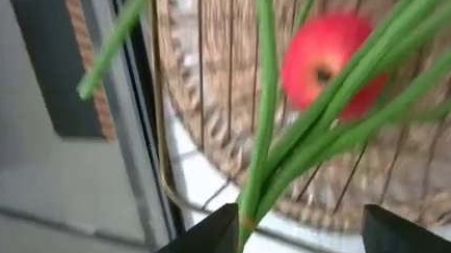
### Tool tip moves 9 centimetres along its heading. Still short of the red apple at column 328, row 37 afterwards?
yes

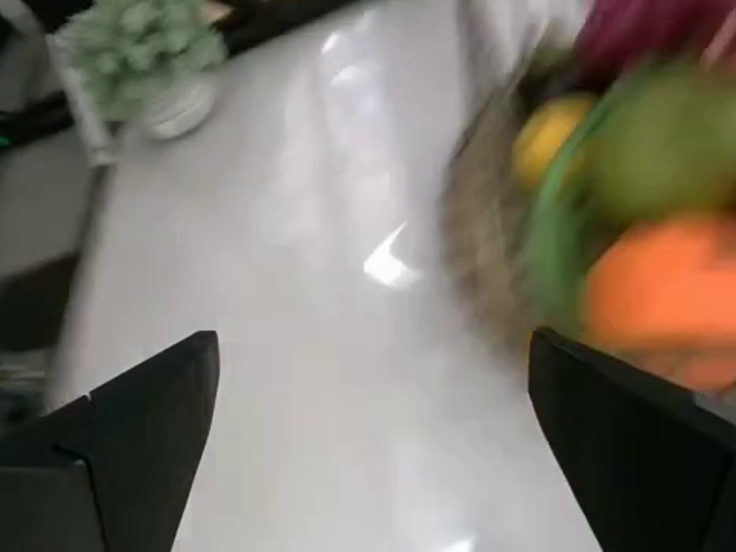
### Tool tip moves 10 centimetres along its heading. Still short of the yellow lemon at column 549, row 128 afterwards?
yes

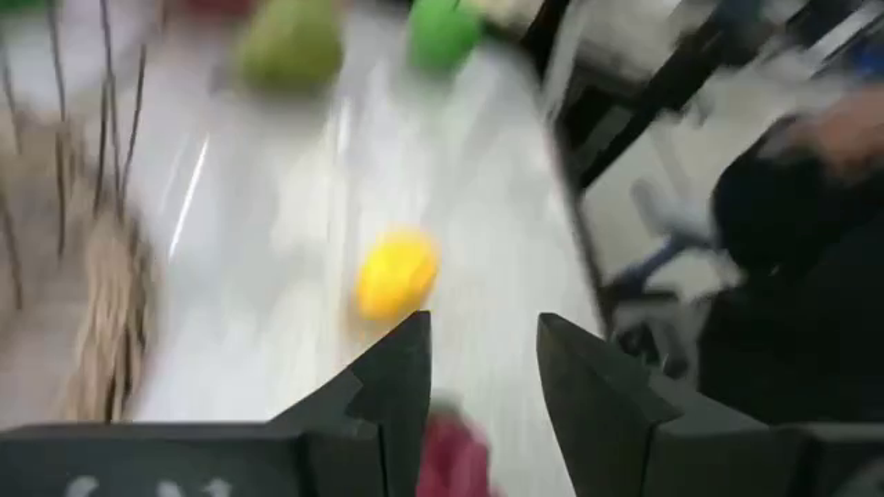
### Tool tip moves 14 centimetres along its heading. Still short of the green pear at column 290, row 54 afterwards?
yes

